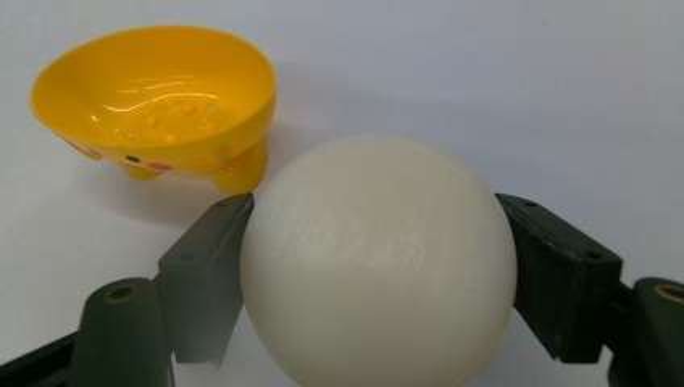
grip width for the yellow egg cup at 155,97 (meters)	0.085
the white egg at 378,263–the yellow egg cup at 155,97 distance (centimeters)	17.8
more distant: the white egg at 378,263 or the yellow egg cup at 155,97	yellow egg cup
